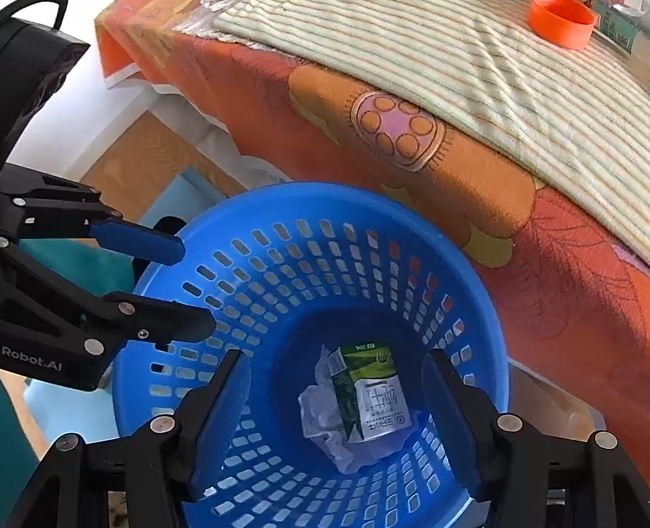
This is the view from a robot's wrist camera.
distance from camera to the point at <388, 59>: 17.7 centimetres
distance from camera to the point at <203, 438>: 6.9 centimetres
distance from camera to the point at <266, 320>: 37.3 centimetres
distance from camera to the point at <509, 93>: 15.0 centimetres
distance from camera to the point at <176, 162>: 64.5 centimetres
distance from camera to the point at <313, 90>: 18.6 centimetres
